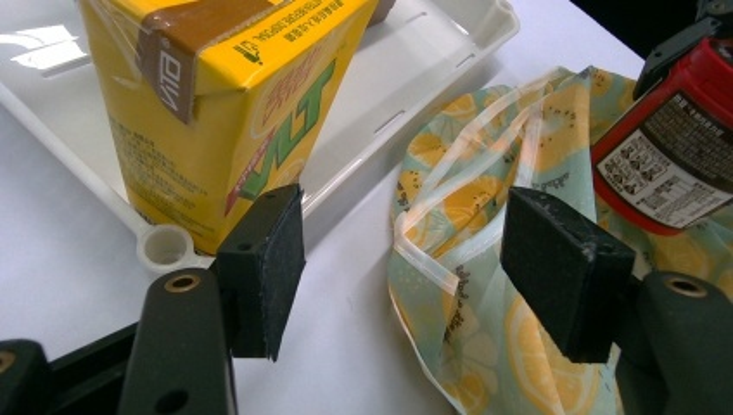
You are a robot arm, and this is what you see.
Let me know the depth of the point at (147, 163). (in inches) A rough figure will do.
Answer:
4
depth of the point at (479, 360)
(in inches) A rough figure will do.
Answer:
6
how much further is the point at (187, 244) than the yellow carton @ (216, 113) from the cam
(in inches) A rough figure will do.
Answer:
2
How far away does the point at (222, 64) sit from the point where this was shot in inches? A rough figure will do.
Answer:
3
